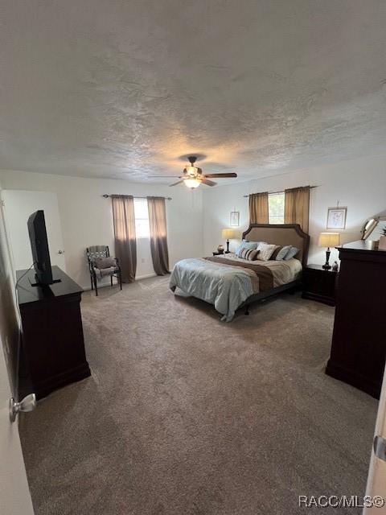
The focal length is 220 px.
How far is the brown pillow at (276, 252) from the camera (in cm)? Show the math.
Opposite edges: (280, 245), (271, 260)
Actual span: about 34.9 cm
Span in the image = sqrt((280 - 271)^2 + (260 - 245)^2) = 17 px
Depth = focal length * actual span / span in the image = 220 * 34.9 / 17 = 451.6 cm
